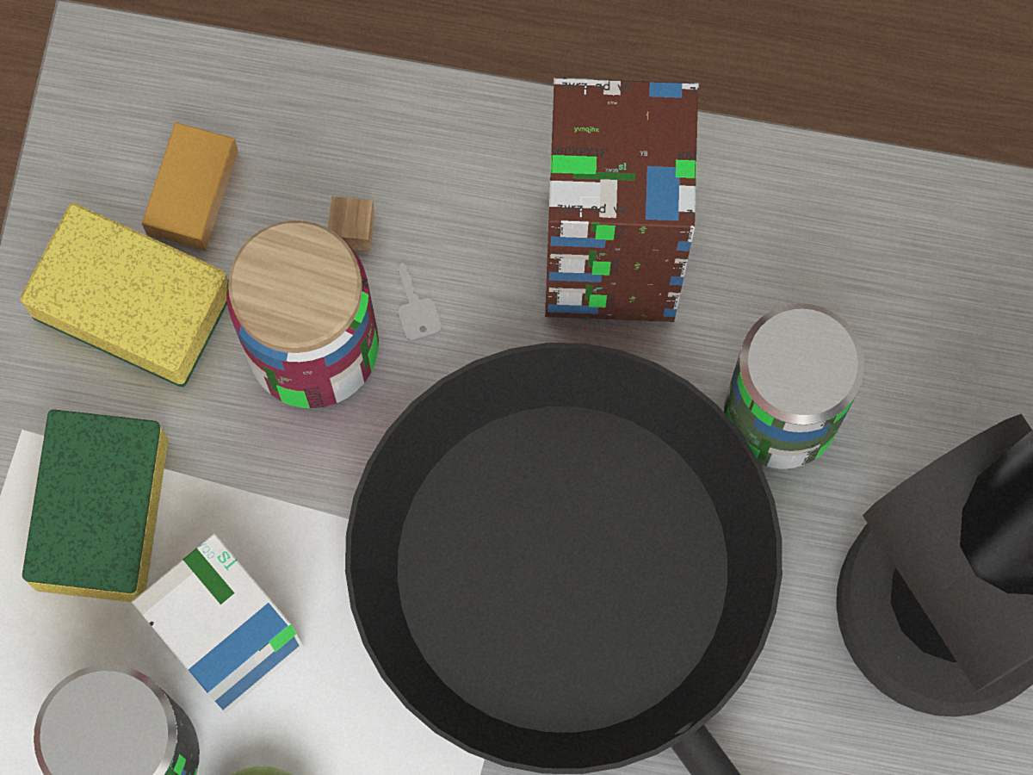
1. Camera-to-pixel (949, 617) range?
1.32 meters.
2. Compute the norm of the vector from pixel (197, 51) to the sponge @ (126, 294).
Approximately 0.17 meters.
3. Quick one: depth of the sponge @ (126, 294)?
Roughly 1.51 meters.
4. Compute the depth of the can @ (794, 383) in camera coordinates.
Depth: 1.41 meters.
5. From where this photo was taken, how far away is the box @ (621, 198)?
The camera is 1.37 meters from the box @ (621, 198).
6. How far off is the cube @ (353, 221) from whoever took this picture?
I'd say 1.54 meters.
7. What's the camera's distance to pixel (147, 534)?
I'd say 1.49 meters.
